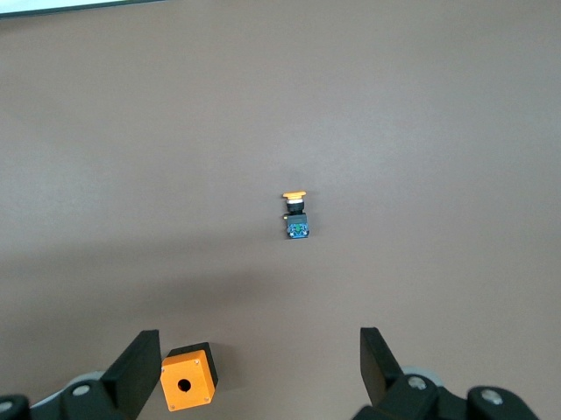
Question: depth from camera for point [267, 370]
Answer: 0.607 m.

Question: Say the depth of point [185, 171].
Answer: 0.585 m.

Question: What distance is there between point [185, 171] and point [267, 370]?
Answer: 0.384 m.

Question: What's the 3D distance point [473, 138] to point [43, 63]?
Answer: 0.747 m.

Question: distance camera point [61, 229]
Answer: 0.594 m.

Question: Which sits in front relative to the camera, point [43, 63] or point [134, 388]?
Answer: Point [134, 388].

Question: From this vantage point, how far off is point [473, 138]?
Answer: 0.572 m.

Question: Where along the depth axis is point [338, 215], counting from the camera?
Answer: 0.586 m.

